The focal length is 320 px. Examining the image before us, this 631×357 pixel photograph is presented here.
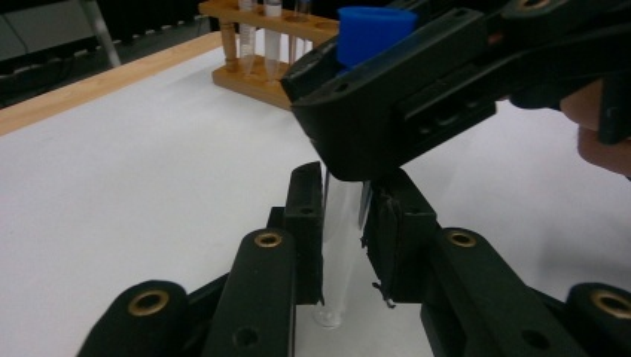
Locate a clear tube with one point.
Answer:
[338, 246]

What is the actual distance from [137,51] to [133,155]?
2015mm

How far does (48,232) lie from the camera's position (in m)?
0.215

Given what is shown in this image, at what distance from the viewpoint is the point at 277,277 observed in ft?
0.200

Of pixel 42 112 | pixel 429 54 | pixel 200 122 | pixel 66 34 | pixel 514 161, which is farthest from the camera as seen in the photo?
pixel 66 34

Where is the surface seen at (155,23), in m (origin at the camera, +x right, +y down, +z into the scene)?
(-1.031, -1.007, 2.065)

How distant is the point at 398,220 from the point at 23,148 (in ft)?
1.123

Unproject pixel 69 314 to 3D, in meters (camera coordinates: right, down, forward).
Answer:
(-0.136, 0.074, 0.176)

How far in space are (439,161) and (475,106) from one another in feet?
0.746

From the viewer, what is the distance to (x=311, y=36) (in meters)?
0.276

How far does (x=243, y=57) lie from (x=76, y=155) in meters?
0.180

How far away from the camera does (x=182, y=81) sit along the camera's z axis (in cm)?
37.7

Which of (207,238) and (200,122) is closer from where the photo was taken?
(207,238)

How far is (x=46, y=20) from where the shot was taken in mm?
1310

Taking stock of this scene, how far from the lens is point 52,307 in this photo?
0.179 metres

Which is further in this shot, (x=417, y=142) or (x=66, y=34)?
(x=66, y=34)

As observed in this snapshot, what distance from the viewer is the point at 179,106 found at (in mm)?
336

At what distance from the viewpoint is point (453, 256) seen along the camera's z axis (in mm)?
65
